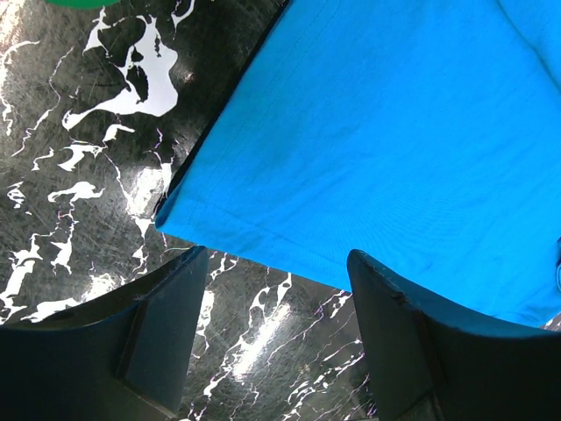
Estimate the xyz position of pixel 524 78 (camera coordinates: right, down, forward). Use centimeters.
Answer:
(16.4, -9.1, 22.8)

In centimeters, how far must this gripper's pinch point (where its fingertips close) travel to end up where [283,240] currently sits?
8.0

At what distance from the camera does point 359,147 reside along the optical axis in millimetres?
210

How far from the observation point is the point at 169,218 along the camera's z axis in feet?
0.61

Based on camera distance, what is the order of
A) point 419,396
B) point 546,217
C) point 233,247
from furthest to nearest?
point 546,217 → point 233,247 → point 419,396

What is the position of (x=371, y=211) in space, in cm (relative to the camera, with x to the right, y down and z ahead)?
(6.4, -0.1, 24.6)

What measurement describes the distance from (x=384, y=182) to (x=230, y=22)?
142 millimetres

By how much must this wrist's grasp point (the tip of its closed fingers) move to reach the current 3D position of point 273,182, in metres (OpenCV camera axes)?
(-0.003, -0.037, 0.051)

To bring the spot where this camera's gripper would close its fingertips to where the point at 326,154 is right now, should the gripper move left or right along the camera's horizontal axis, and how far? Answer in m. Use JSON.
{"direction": "right", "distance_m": 0.028}

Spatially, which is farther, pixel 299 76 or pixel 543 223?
pixel 543 223

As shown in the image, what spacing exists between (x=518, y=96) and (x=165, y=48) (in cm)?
23.3

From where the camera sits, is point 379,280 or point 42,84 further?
point 42,84

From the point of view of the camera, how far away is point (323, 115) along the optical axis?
18.8cm

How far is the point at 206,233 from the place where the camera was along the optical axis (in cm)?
20.2

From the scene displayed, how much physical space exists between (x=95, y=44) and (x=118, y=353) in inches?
4.75

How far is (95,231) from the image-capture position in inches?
6.94

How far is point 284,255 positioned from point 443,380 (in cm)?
17.4

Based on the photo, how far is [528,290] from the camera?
44.0cm

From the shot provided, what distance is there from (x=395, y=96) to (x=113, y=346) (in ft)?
0.62

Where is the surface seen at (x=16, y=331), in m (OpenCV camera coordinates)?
(-0.034, 0.015, 0.043)

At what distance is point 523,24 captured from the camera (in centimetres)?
20.2

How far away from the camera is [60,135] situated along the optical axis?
0.15 m

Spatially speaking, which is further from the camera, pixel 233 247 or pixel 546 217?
pixel 546 217

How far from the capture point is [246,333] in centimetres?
27.2

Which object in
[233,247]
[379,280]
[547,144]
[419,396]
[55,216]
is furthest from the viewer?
[547,144]

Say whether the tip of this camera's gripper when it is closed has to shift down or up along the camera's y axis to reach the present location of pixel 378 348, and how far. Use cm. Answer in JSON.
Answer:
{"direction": "down", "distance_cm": 2.4}

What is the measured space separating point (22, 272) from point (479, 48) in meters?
0.28
